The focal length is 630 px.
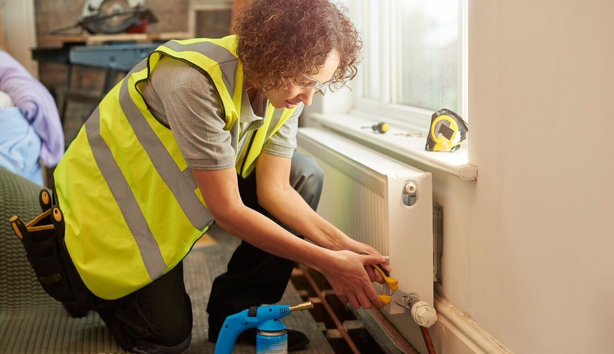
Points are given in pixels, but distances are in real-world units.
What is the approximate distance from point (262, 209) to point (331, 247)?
27 centimetres

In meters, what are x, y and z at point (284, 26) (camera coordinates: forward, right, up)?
(1.34, -0.05, 0.32)

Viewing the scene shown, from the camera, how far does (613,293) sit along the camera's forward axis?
101 centimetres

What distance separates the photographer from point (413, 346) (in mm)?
1807

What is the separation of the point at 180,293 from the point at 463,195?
80cm

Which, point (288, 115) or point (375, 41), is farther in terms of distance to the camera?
point (375, 41)

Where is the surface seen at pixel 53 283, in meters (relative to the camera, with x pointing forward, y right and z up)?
(1.67, -0.66, -0.28)

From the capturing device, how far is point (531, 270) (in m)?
1.25

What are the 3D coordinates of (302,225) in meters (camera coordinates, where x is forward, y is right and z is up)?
(1.69, -0.01, -0.13)

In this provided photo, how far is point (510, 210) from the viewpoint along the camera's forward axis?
130 cm

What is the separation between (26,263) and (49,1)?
266 centimetres

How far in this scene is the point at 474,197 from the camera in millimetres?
1461

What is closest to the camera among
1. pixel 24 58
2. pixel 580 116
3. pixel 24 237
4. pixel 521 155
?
pixel 580 116

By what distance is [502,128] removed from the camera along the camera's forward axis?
1320mm

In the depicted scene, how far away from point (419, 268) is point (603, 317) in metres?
0.60

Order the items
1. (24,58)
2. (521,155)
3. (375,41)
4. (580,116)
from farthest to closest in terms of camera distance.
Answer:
(24,58), (375,41), (521,155), (580,116)

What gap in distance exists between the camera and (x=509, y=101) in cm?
129

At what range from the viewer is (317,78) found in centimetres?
137

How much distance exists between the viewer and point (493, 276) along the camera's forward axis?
1.39m

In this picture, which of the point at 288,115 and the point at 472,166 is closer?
the point at 472,166

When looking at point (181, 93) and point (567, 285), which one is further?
point (181, 93)

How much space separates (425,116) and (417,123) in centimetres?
6

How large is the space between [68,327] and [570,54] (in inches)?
61.3
